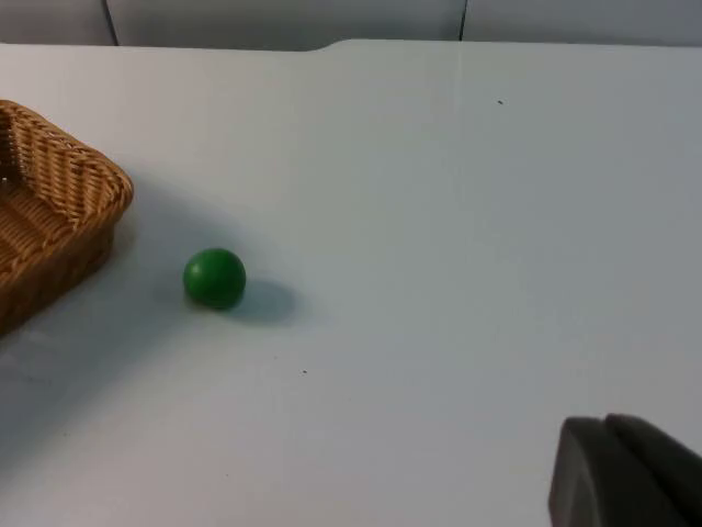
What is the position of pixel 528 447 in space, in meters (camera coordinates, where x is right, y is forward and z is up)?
(0.112, 0.424, -0.104)

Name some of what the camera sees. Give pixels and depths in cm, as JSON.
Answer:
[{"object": "smooth ball", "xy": [215, 277], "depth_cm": 47.7}]

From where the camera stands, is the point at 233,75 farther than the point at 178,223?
Yes

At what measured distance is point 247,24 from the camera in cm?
78.9

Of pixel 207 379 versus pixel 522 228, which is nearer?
pixel 207 379

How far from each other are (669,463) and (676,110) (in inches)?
26.22

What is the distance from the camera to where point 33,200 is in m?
0.568

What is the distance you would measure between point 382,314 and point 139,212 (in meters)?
0.230

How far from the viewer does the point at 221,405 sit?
0.443 meters

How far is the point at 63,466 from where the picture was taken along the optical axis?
0.414 metres

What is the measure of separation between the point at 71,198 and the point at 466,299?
32.3 cm

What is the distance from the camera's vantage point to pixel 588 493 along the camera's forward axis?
0.101 meters

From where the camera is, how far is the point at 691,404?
446mm

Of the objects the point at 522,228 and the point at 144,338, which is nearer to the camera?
the point at 144,338

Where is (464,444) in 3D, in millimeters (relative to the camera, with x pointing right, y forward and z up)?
(73, 425, -102)

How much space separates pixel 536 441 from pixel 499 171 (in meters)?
0.271

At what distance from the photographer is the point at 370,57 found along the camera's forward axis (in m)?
0.739

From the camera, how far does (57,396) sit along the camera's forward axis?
44.7cm
